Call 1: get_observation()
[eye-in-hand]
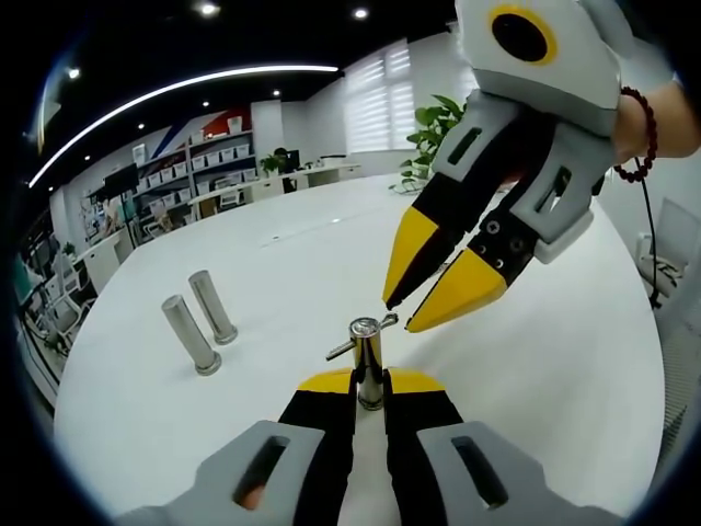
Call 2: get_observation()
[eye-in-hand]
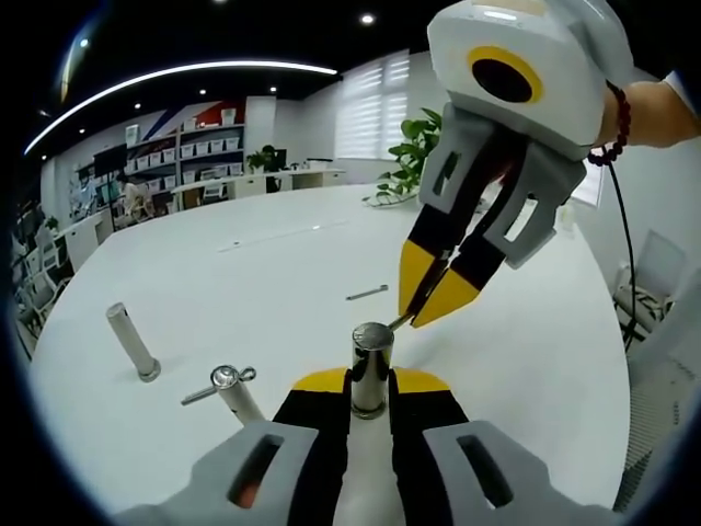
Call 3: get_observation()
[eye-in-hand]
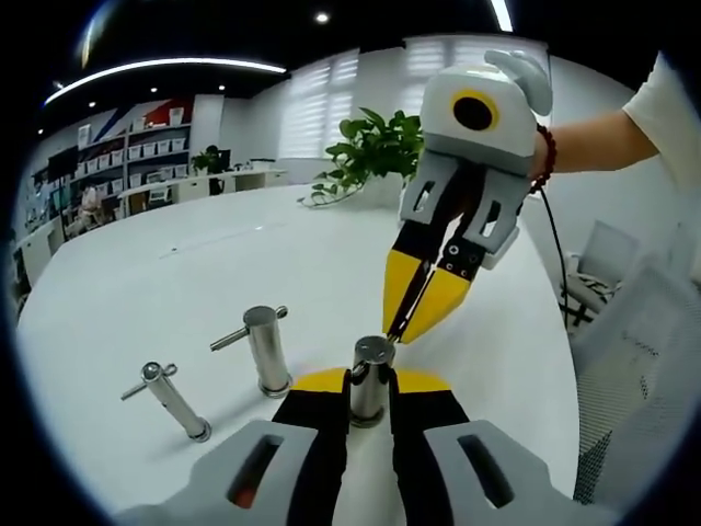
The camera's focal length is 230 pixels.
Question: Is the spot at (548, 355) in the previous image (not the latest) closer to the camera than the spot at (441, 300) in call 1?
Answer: No

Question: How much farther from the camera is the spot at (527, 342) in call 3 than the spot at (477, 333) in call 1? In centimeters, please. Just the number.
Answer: 4.2

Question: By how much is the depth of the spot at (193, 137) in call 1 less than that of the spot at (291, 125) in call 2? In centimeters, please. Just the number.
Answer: 132.8

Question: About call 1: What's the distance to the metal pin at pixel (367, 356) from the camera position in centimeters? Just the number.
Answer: 10.2

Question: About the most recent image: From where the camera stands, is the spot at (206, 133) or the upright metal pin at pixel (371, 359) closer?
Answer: upright metal pin at pixel (371, 359)

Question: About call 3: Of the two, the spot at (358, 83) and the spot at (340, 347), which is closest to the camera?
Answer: spot at (340, 347)

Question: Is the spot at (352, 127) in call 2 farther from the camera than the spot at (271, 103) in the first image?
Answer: No

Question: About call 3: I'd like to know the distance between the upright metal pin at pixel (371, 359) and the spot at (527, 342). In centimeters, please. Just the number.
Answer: 21.0

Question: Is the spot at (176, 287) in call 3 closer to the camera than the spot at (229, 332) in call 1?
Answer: No

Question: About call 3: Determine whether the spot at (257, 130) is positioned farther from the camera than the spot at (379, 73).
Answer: Yes

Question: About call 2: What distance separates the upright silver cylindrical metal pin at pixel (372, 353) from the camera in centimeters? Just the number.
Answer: 10.1

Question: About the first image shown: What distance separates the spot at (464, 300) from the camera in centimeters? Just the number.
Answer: 8.2

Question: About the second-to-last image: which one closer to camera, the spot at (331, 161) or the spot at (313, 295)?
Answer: spot at (313, 295)

